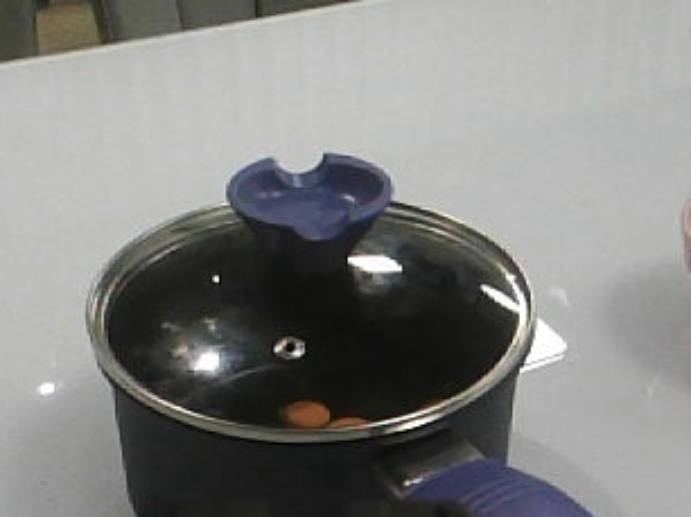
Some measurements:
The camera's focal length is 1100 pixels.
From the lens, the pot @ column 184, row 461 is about 38.0cm away.
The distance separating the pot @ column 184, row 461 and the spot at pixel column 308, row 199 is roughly 10.6cm.
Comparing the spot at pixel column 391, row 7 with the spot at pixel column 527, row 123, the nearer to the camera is the spot at pixel column 527, row 123.
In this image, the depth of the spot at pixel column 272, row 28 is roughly 97.7cm.
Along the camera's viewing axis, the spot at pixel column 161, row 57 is 91.5cm out.
